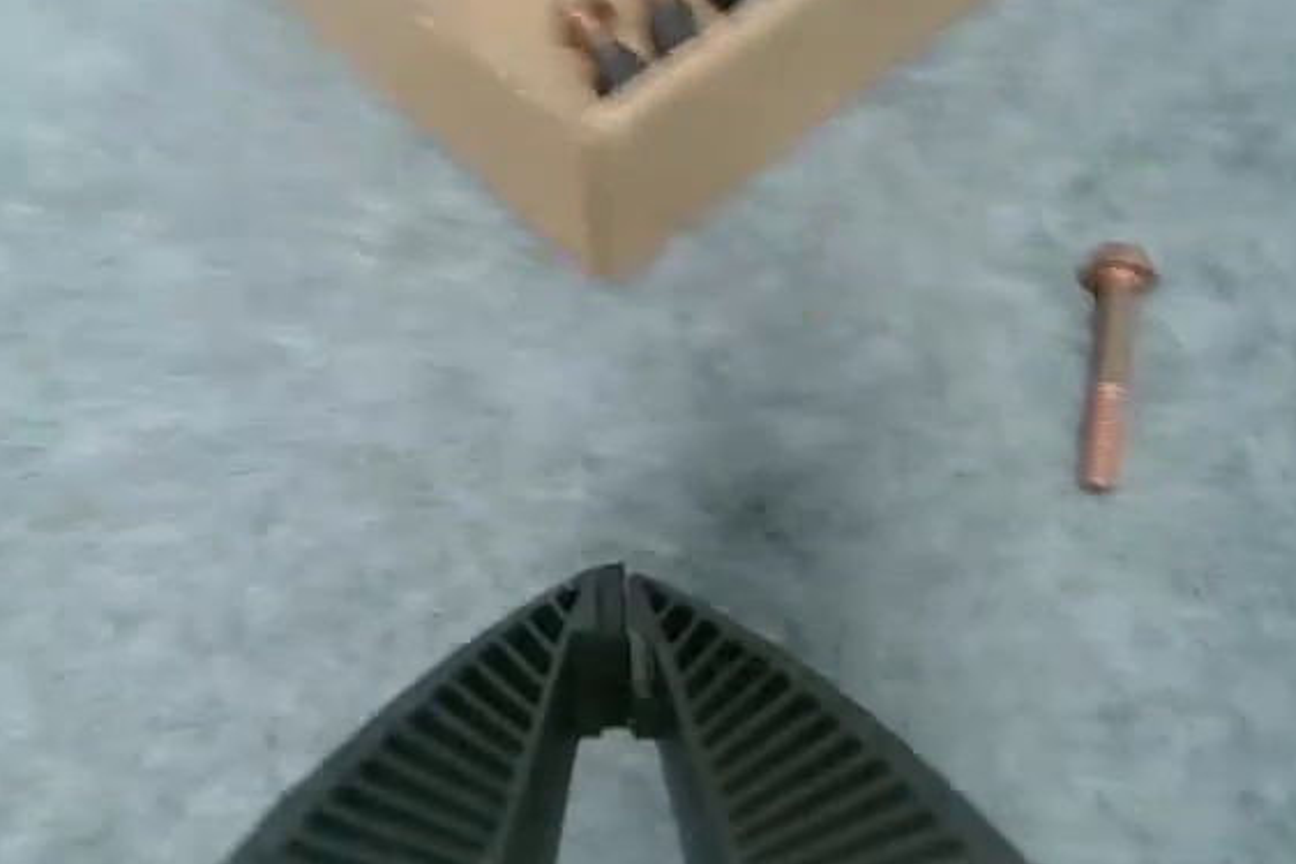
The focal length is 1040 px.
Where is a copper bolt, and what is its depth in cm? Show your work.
Position in the image: (1119, 273)
Edge pixels: (1118, 245), (1118, 484)
Apparent size = 484 - 245 = 239 px
Actual size: about 7.1 cm
Depth = focal length * actual size / apparent size = 1040 * 7.1 / 239 = 30.9 cm
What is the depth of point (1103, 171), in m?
0.333
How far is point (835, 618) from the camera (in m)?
0.265
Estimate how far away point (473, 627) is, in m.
0.259
